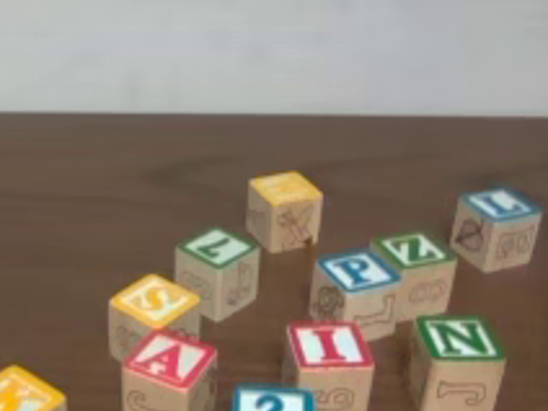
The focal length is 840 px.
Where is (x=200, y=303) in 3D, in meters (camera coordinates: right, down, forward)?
(-0.033, 0.042, 0.362)

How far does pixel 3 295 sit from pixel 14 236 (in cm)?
5.9

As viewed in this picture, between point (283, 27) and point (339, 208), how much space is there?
0.519ft

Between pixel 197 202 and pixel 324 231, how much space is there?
0.076 meters

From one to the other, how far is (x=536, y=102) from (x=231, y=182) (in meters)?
0.245

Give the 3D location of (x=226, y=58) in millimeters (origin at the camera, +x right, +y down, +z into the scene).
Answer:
(-36, -104, 605)

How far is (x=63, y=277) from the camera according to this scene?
16.54 inches

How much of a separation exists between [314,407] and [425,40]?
0.367 m

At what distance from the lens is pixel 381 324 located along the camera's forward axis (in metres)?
0.393

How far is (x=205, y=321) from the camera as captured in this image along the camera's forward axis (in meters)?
0.398

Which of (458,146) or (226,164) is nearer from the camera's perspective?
(226,164)

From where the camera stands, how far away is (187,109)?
2.045 feet

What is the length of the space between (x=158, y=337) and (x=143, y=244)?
0.127 meters

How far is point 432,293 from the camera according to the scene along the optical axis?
1.340 ft

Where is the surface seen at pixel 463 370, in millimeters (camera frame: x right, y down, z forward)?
(72, 65, 344)

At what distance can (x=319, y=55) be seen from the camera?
0.610 metres

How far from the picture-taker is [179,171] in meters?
0.536

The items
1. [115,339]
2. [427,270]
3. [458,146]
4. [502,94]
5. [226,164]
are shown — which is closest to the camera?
[115,339]

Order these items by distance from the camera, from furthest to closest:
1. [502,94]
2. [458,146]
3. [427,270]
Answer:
[502,94] > [458,146] > [427,270]

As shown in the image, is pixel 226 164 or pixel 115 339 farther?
pixel 226 164

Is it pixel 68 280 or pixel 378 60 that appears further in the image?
pixel 378 60

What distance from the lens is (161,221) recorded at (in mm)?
478

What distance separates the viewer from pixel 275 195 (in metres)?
0.449
